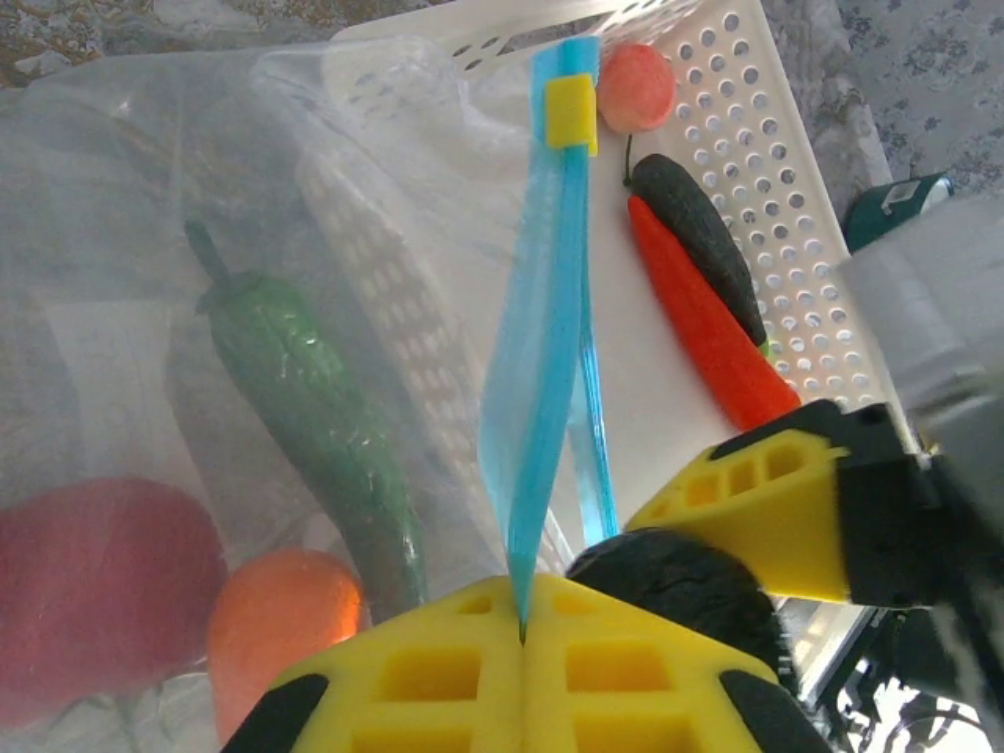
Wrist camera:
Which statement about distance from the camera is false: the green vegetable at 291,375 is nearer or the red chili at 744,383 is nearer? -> the red chili is nearer
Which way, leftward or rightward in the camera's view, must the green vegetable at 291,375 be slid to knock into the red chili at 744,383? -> rightward
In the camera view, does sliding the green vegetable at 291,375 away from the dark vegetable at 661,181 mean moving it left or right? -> left
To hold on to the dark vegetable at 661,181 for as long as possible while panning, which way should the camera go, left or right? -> right
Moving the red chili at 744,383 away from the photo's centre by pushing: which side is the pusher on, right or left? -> left
